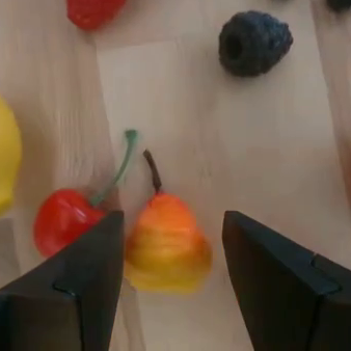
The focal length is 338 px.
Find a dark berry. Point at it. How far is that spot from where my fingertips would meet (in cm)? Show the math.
Where the fingertips would meet: pixel (179, 225), depth ≈ 11.0 cm
Dark berry: pixel (254, 42), depth ≈ 11.4 cm
Forward = object depth - fingertip depth = 11.4 - 11.0 = 0.4 cm
Right of the fingertips ≈ 2.6 cm
Down from the fingertips ≈ -6.2 cm
Distance = √(forward² + right² + down²) = √(0.4² + 2.6² + (-6.2)²) = 6.7 cm
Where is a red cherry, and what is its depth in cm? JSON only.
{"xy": [63, 221], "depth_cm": 11.2}
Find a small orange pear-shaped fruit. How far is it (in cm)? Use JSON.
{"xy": [165, 249], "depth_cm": 10.5}
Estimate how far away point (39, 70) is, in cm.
13.1
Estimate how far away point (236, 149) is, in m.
0.13
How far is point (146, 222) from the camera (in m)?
0.11
